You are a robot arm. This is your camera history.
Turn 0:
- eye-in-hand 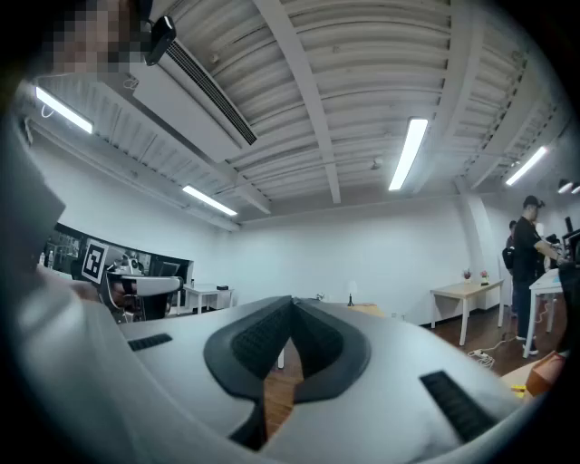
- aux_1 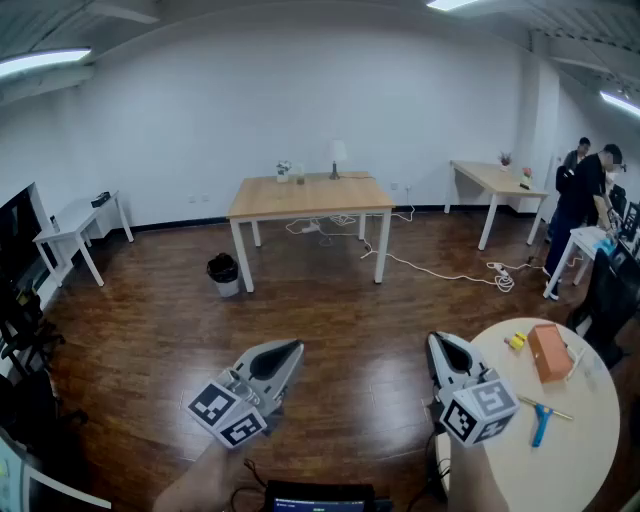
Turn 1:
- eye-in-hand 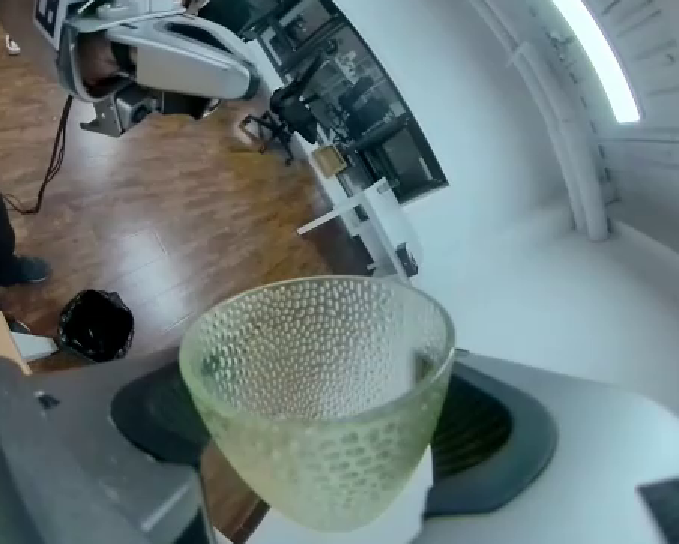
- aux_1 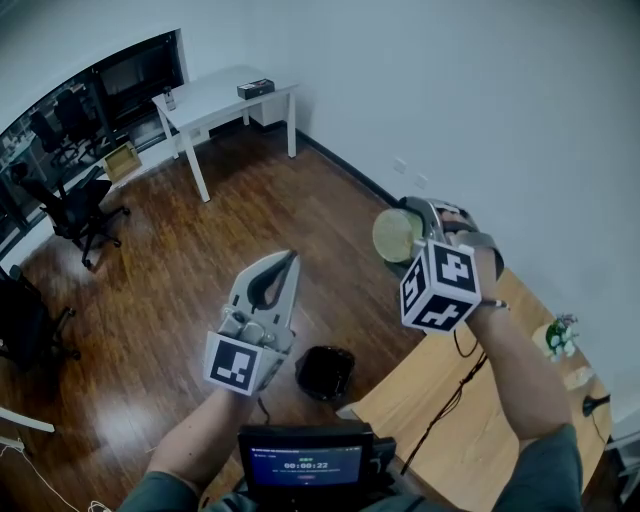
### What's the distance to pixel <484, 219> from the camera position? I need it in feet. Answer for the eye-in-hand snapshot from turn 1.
6.6

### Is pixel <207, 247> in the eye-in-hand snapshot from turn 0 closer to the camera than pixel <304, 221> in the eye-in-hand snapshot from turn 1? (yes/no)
no

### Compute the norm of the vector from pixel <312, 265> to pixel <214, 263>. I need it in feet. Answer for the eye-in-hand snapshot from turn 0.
8.3

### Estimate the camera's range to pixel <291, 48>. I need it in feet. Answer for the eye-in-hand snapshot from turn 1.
6.7

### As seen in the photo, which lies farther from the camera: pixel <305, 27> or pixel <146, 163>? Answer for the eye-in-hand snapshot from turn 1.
pixel <305, 27>

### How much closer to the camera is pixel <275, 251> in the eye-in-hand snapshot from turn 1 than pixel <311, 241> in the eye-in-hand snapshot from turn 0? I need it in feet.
3.0

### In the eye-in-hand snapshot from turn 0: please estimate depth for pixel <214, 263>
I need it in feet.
10.8

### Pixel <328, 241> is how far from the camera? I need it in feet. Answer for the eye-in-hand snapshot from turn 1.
7.1

